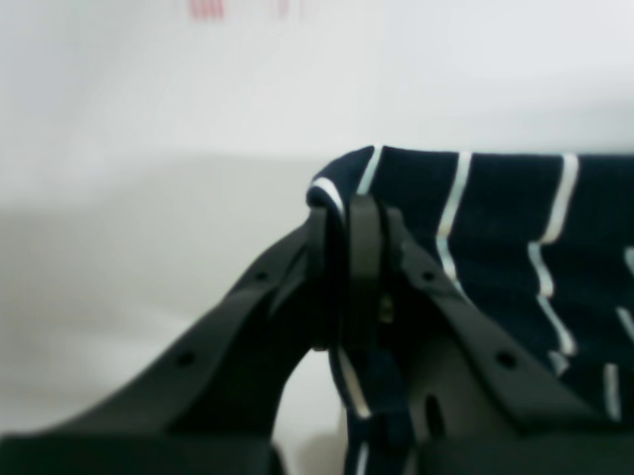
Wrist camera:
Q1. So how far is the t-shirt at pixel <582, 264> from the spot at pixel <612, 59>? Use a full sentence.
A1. From the t-shirt at pixel <582, 264> to the spot at pixel <612, 59> it is 90 millimetres.

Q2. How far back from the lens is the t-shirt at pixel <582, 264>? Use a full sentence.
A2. From where the picture was taken, the t-shirt at pixel <582, 264> is about 141 millimetres away.

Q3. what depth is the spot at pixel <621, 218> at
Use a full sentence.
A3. The range from the camera to the spot at pixel <621, 218> is 139 millimetres.

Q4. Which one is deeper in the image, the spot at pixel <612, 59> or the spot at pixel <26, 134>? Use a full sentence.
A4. Between the spot at pixel <26, 134> and the spot at pixel <612, 59>, the greater distance from the camera belongs to the spot at pixel <26, 134>.

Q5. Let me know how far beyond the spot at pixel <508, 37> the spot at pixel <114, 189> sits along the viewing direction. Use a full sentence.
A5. The spot at pixel <114, 189> is more remote from the camera than the spot at pixel <508, 37> by 60 millimetres.

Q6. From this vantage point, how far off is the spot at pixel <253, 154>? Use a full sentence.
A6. The camera depth at the spot at pixel <253, 154> is 191 millimetres.

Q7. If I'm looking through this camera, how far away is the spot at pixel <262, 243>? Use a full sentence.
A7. Judging by eye, the spot at pixel <262, 243> is 189 millimetres from the camera.

